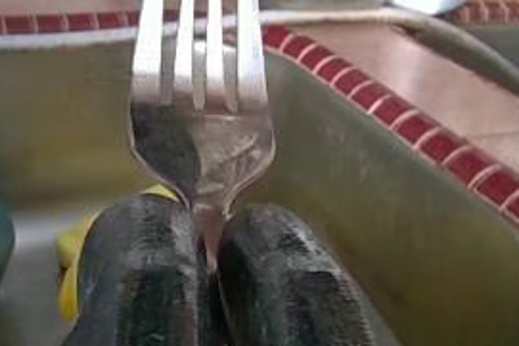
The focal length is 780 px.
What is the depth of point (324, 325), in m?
0.070
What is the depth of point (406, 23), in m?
0.518
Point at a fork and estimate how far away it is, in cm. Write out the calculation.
Position in the image: (198, 127)
Edges: (131, 86), (265, 86)
Size in the image = 265 - 131 = 134 px
Real size ≈ 2.3 cm
Distance from the camera = focal length × real size / size in the image = 780 × 2.3 / 134 = 13.4 cm
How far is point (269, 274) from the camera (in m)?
0.079
